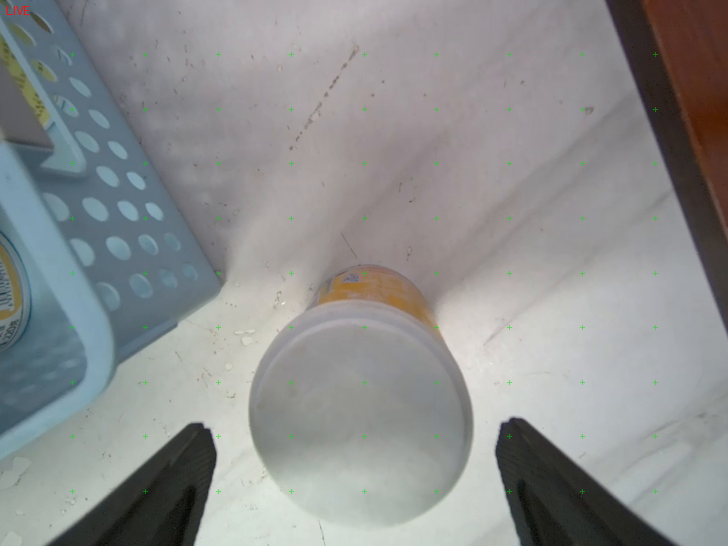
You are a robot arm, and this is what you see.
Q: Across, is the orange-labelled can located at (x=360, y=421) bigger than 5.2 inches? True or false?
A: false
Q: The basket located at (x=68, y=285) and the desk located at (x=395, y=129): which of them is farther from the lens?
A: the desk
